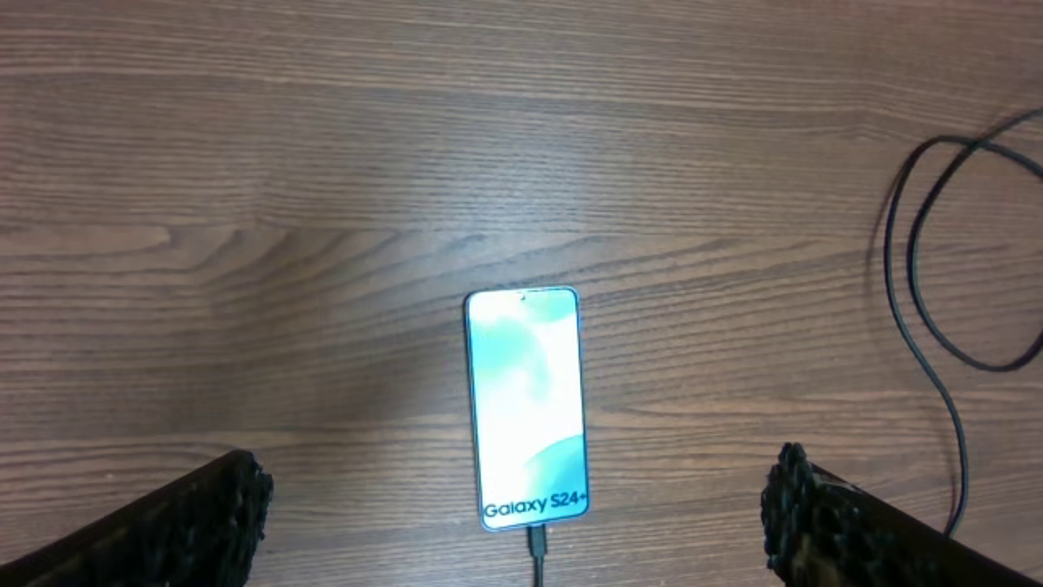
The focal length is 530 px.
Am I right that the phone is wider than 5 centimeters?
Yes.
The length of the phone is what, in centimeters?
~15.6 centimeters.
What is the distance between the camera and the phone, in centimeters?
~35.1 centimeters.
